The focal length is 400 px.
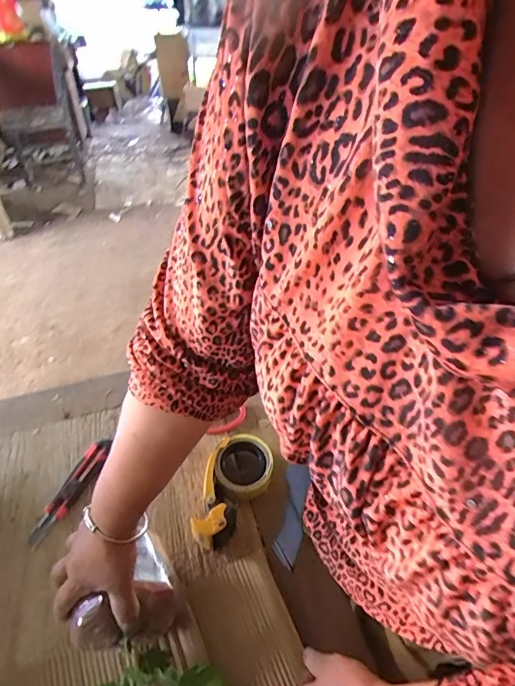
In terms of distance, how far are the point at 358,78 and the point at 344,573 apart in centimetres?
39.8

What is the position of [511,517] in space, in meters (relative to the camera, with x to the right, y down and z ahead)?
(0.101, 0.069, 0.160)

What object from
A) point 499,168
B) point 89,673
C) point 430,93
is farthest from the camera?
point 89,673

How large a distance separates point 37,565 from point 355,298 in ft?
2.056

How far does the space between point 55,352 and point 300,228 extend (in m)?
1.817

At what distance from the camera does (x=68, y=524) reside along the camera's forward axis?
1.988ft

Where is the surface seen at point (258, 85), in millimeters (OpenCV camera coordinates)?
(1, -114, 179)

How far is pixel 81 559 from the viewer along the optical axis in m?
0.422

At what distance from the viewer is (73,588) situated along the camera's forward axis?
0.428 m

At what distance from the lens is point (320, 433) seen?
0.222 m

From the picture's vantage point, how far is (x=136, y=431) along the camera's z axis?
370mm

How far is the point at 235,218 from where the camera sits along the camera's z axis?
0.223 meters

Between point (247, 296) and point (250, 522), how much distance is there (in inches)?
17.89

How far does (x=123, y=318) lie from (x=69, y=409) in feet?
4.289

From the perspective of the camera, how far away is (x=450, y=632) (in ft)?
0.665

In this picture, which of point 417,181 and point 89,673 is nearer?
point 417,181

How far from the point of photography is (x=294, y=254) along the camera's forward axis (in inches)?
8.25

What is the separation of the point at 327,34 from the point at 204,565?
612mm

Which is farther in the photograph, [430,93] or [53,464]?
[53,464]

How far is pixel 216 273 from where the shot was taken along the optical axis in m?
0.265

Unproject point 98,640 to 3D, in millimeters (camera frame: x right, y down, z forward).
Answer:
(-171, 321, 434)

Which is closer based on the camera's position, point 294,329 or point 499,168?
point 499,168

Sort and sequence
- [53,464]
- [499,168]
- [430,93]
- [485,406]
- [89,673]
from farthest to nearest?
1. [53,464]
2. [89,673]
3. [485,406]
4. [499,168]
5. [430,93]
